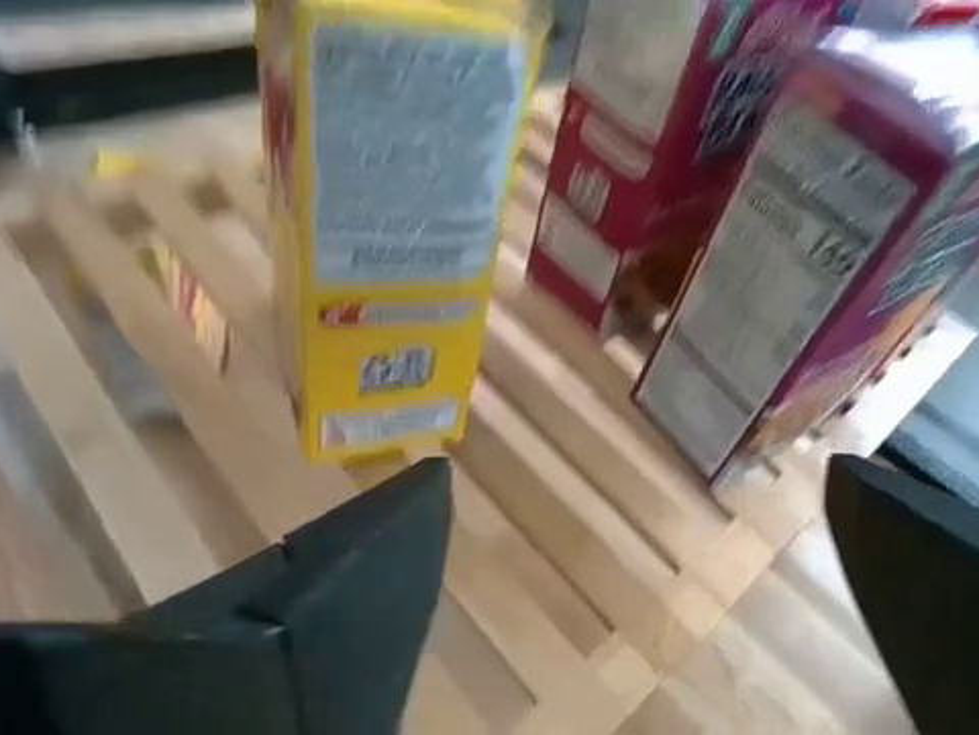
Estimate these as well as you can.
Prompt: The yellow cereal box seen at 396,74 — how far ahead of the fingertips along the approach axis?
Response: Approximately 2.4 centimeters

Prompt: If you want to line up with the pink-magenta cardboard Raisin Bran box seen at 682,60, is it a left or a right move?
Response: Right

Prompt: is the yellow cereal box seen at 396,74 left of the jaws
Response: Yes

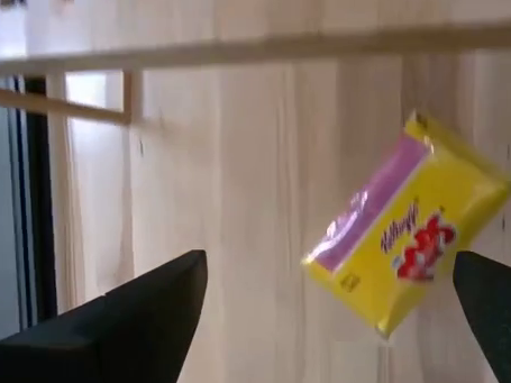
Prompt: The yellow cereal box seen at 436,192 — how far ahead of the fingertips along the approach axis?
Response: Approximately 1.8 centimeters

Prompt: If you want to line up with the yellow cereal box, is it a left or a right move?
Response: Right

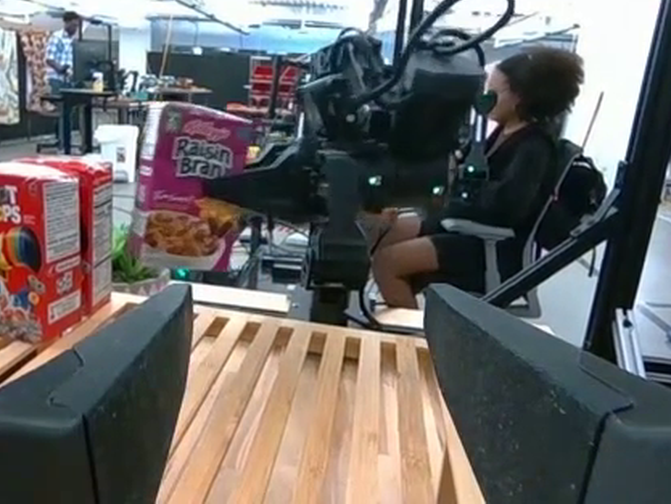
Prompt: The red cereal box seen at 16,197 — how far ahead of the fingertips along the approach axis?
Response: Approximately 24.0 centimeters

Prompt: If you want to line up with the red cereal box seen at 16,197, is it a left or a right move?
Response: Left

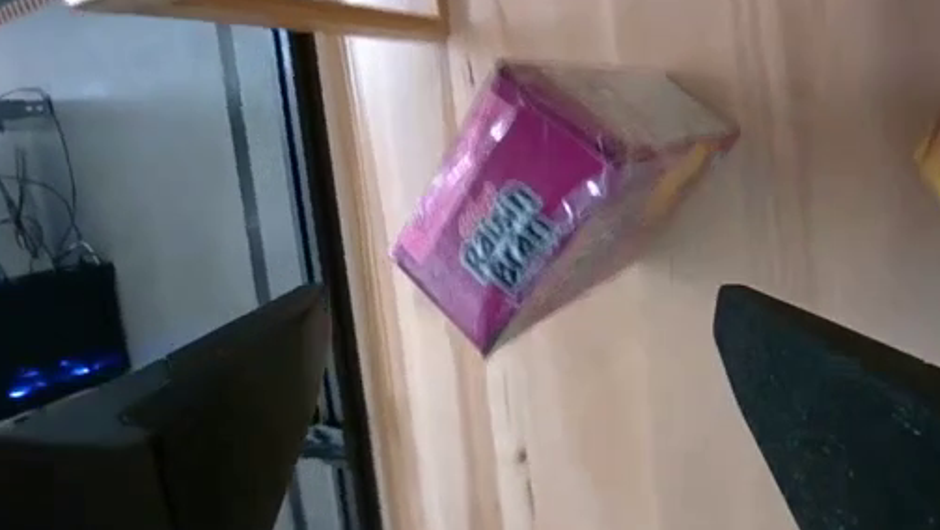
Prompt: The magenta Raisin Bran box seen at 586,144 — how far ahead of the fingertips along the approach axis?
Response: Approximately 4.6 centimeters

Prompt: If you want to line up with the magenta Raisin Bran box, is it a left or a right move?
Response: Right

